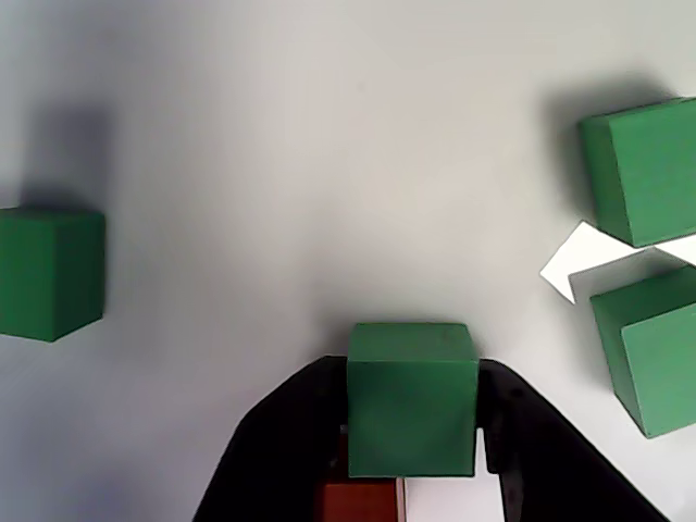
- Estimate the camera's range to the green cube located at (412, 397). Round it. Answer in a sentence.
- From where the picture was taken, the green cube located at (412, 397) is about 10 cm away.
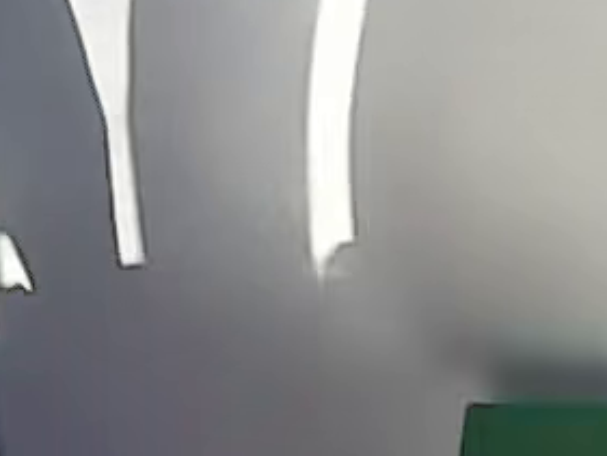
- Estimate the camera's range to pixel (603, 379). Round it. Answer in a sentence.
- From where the picture was taken, pixel (603, 379) is about 11 cm away.
